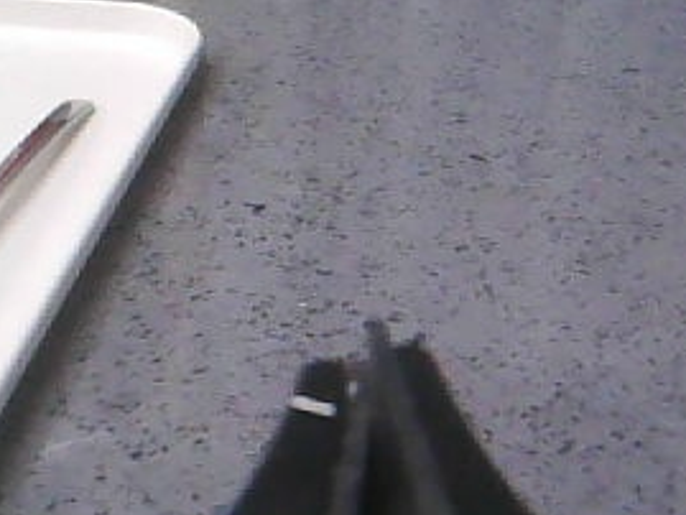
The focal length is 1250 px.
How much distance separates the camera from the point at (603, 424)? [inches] From where the picture was taken, the point at (603, 424) is about 10.3in away.
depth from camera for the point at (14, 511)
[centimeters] The point at (14, 511) lies at roughly 24.0cm from the camera.
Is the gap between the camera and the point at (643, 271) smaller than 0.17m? no
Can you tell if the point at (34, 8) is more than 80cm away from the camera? no
